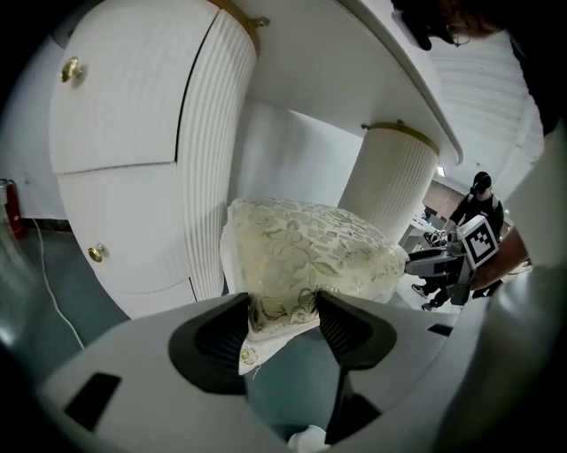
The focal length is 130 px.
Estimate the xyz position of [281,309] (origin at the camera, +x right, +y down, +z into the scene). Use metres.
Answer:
(-0.002, 0.055, 0.080)

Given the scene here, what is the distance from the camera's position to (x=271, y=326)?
0.077 m

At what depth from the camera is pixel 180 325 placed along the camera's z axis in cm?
4.1

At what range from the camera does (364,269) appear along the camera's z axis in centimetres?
11.1

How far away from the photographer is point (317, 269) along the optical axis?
100 millimetres

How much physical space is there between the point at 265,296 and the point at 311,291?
0.107 feet

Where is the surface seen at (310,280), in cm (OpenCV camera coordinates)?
(2.0, 4.1, 9.4)

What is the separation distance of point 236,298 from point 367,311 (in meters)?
0.076

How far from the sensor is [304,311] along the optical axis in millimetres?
84

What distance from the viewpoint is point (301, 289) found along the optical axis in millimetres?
88

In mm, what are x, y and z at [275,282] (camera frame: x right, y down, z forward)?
(-6, 40, 91)

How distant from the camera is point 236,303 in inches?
2.74

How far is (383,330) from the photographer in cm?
3.8

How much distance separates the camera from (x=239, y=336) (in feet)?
0.233
